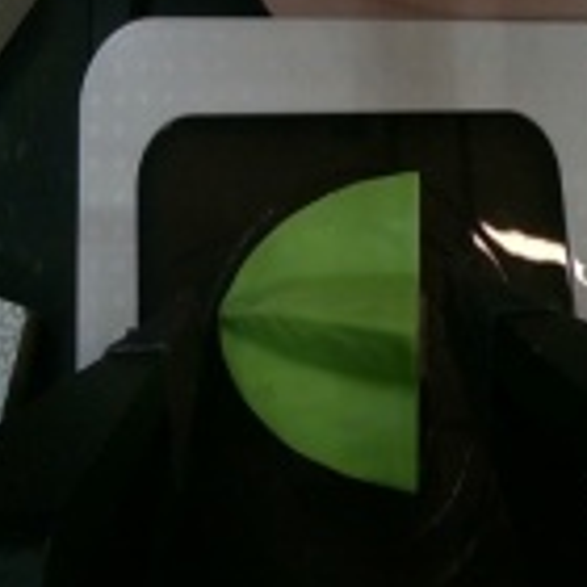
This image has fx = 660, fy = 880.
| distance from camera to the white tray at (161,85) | 16.0 centimetres. |
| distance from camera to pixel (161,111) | 15.9 centimetres. |
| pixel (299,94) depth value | 16.4 centimetres. |
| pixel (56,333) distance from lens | 18.0 centimetres. |
